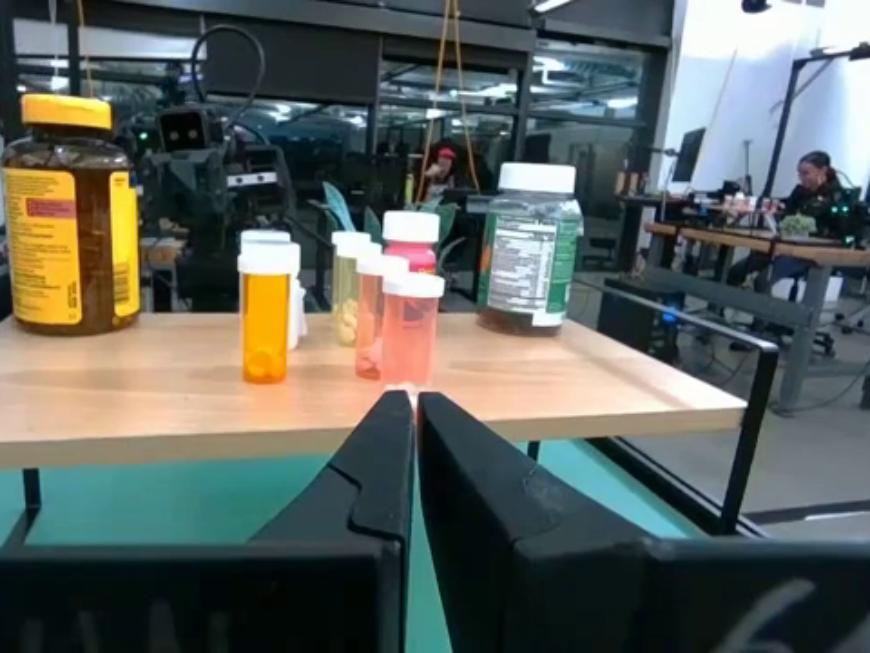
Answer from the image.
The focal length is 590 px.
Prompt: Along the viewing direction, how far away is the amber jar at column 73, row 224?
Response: 12.6 in.

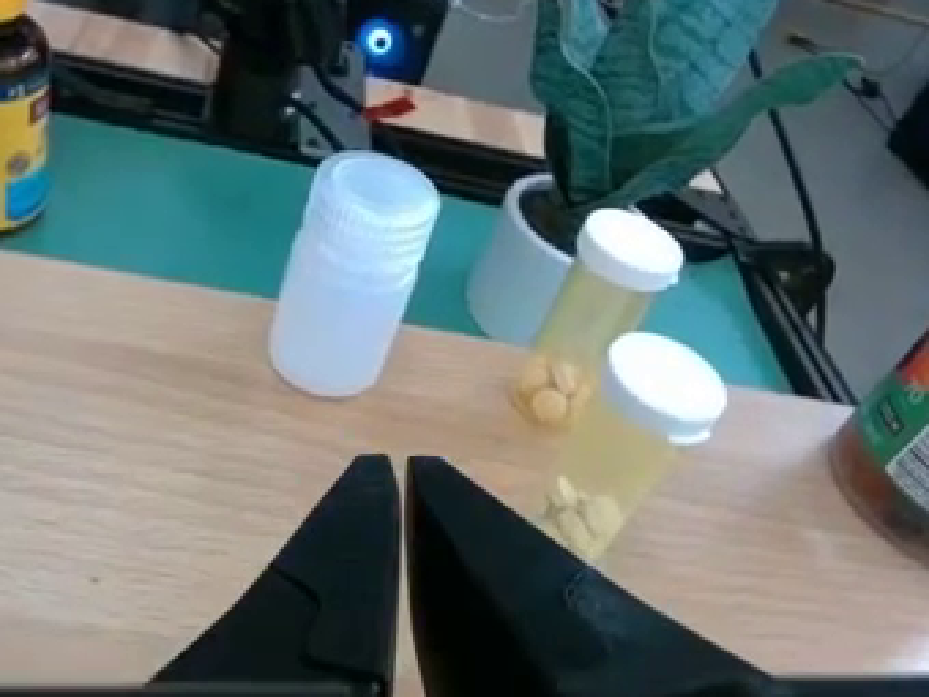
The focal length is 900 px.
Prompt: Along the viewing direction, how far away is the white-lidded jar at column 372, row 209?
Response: 8.3 in.

